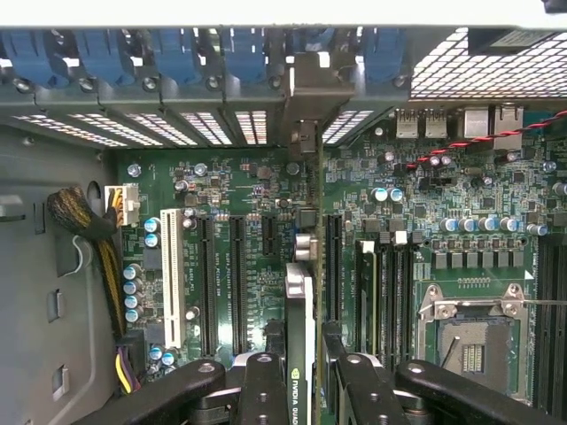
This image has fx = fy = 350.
> Can you see whether the surface at (231, 84) or the surface at (334, 210) is farther from the camera?
(A) the surface at (231, 84)
(B) the surface at (334, 210)
B
> So how far away from us is the surface at (141, 254) in this picture?
(A) 5.9cm
(B) 22.2cm
(C) 3.0cm
(D) 11.4cm
B
> What's the camera depth reading for the surface at (199, 312)?
(A) 11.3cm
(B) 22.5cm
(C) 15.9cm
B
> Estimate depth: the surface at (391, 250).
(A) 10.3cm
(B) 22.5cm
(C) 4.7cm
B
> In this picture, how far from the camera is the surface at (193, 355)?
(A) 157.5cm
(B) 43.3cm
(C) 22.7cm
(D) 82.5cm
C
> Tell me the distance between the camera and the surface at (371, 285).
(A) 21.6cm
(B) 32.7cm
A
> Q: distance between the surface at (199, 312) and the surface at (371, 285)?
(A) 2.6cm
(B) 11.1cm
(C) 1.3cm
(D) 5.4cm
B
